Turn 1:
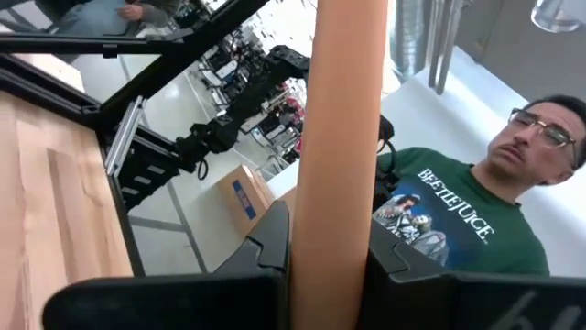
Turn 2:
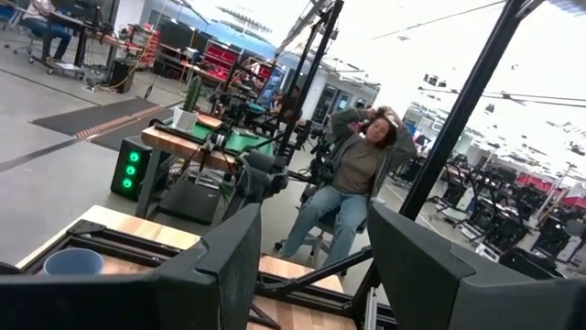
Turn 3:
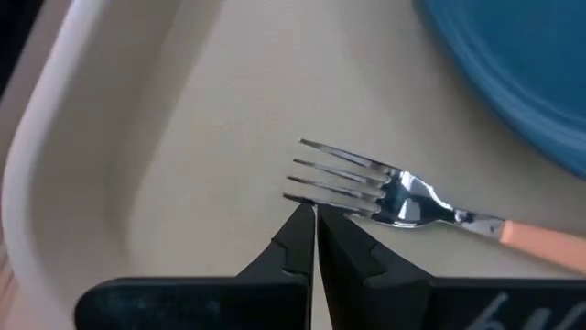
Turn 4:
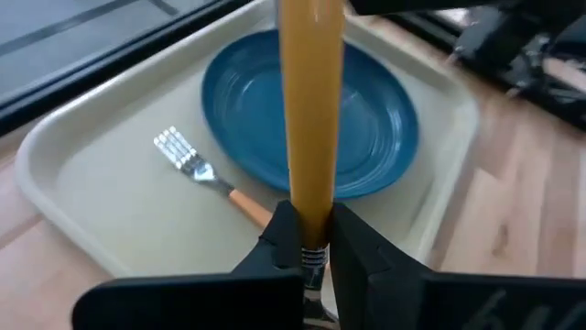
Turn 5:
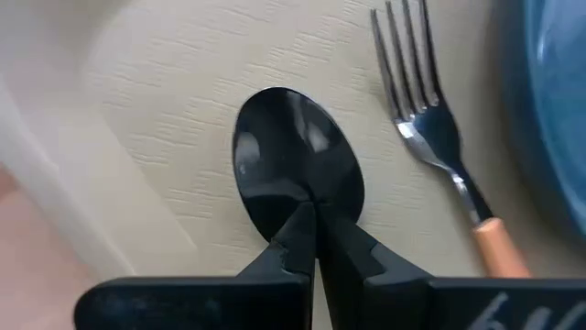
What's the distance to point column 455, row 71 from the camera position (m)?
Maybe 0.108 m.
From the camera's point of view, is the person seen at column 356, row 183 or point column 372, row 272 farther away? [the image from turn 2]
The person seen at column 356, row 183 is further.
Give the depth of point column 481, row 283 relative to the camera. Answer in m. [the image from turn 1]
It's 0.039 m away.
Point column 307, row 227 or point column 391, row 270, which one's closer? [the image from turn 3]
Point column 391, row 270 sits closer.
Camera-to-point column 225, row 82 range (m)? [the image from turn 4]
It's about 0.337 m away.
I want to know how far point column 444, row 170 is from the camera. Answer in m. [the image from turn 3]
Its depth is about 0.107 m.
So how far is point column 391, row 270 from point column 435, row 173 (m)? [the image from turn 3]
Roughly 0.058 m.
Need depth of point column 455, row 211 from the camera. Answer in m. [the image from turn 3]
0.106 m.
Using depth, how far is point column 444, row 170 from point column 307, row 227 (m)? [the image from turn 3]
Approximately 0.057 m.
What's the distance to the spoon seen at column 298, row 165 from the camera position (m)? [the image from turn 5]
Its depth is about 0.097 m.
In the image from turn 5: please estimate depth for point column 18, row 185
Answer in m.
Approximately 0.081 m.
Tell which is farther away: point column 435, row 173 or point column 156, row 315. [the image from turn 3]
That would be point column 435, row 173.
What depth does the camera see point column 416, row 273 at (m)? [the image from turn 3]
I'd estimate 0.060 m.
